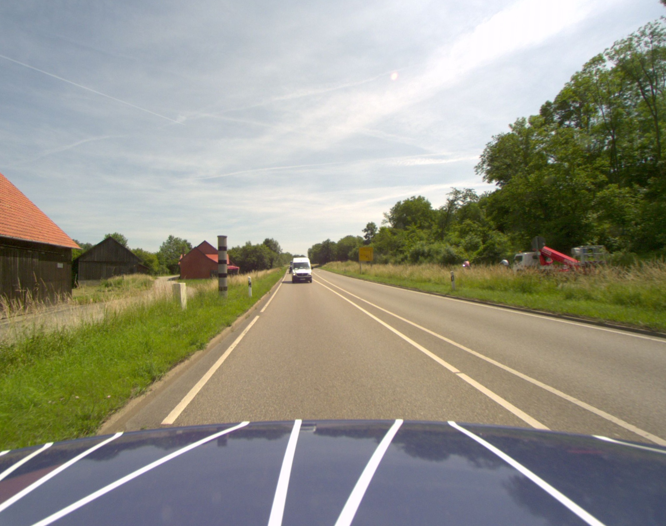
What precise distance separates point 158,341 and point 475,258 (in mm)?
36224

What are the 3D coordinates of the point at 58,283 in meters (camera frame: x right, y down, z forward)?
(-20.20, 1.48, 19.60)

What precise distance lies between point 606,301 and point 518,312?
2329mm

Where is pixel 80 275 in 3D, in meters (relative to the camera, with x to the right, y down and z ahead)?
(-47.88, 2.36, 51.13)

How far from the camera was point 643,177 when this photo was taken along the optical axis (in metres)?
40.1

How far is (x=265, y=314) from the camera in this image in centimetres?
1080

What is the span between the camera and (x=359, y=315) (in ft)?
32.9

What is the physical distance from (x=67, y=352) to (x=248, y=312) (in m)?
5.77

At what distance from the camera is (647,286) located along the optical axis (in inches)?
339

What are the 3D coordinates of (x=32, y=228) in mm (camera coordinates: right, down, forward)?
(-19813, -2274, 17512)

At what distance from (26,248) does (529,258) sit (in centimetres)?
3527

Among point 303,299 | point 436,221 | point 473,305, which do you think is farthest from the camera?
point 436,221

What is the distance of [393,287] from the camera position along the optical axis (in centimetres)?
2212

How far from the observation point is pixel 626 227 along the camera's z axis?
108 feet

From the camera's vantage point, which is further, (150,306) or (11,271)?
(11,271)

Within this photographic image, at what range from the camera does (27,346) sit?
4.13m

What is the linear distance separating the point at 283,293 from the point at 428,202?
64334mm

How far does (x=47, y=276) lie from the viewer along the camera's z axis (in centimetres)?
1834

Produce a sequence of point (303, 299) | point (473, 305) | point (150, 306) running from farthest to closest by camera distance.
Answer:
1. point (303, 299)
2. point (473, 305)
3. point (150, 306)

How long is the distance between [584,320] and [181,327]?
1019cm

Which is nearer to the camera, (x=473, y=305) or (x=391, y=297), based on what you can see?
(x=473, y=305)

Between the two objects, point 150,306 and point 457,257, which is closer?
point 150,306

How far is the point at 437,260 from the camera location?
1731 inches
